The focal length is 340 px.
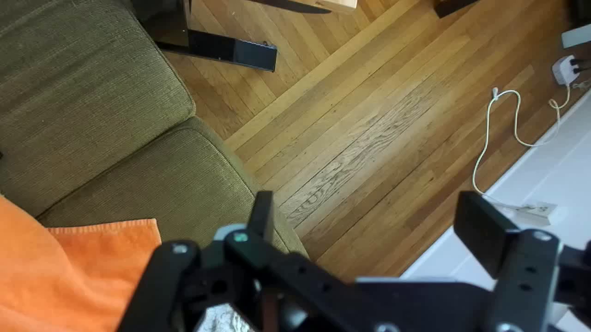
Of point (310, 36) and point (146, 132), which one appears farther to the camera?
point (310, 36)

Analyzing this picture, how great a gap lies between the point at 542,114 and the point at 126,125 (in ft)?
6.603

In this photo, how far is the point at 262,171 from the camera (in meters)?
1.430

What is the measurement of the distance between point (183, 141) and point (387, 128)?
109.4 centimetres

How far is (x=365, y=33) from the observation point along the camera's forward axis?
58.77 inches

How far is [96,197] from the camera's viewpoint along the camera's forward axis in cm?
66.2

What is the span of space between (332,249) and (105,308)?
1076 millimetres

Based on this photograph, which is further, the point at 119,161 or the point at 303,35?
the point at 303,35

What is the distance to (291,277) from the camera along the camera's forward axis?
88mm

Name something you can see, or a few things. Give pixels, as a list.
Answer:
- white cable (487, 141)

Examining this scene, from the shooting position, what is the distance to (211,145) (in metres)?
0.720

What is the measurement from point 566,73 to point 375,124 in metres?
1.180

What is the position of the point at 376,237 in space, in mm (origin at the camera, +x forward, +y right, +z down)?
(1614, 373, 336)

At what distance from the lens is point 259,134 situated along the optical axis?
1.409 m

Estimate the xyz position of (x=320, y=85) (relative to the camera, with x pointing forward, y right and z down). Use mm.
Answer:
(1458, 95, -349)

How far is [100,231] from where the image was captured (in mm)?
665

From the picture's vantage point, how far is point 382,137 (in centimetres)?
156.6
